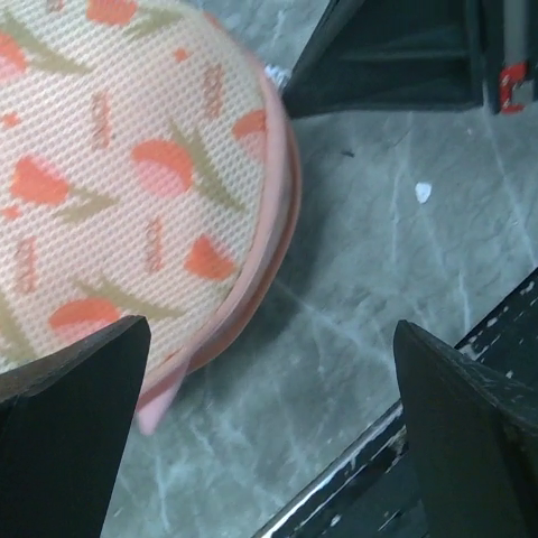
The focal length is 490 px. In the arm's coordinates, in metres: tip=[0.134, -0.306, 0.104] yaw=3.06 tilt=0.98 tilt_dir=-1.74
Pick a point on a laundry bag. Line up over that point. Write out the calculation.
Laundry bag: pixel (58, 185)
Spot straight below the gripper: (253, 323)
Offset right in the picture ≈ -0.083 m
Offset up in the picture ≈ 0.056 m
Picture right, in the arm's axes = (cos(yaw), sin(yaw)) = (cos(3.06), sin(3.06)) = (-0.997, 0.082)
Picture up, in the arm's axes = (-sin(yaw), cos(yaw)) = (-0.082, -0.997)
Move = offset right * picture right + offset up * picture up = -0.083 * (-0.997, 0.082) + 0.056 * (-0.082, -0.997) = (0.078, -0.063) m
New position = tip + move = (0.134, -0.306) + (0.078, -0.063) = (0.212, -0.369) m
Distance to move = sqrt(0.078^2 + (-0.063)^2) = 0.100 m
Already lined up (within 0.02 m)? 0.100 >= 0.02, so no
